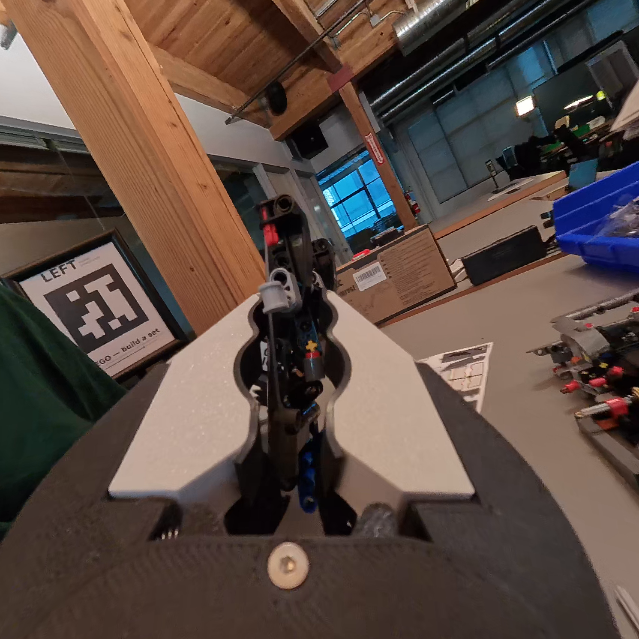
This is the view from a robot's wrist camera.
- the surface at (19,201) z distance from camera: 3.32 metres
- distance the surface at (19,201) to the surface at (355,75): 4.29 metres
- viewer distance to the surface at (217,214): 0.77 metres
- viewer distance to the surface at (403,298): 0.74 metres
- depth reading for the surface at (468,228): 1.62 metres
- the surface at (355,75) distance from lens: 4.69 metres
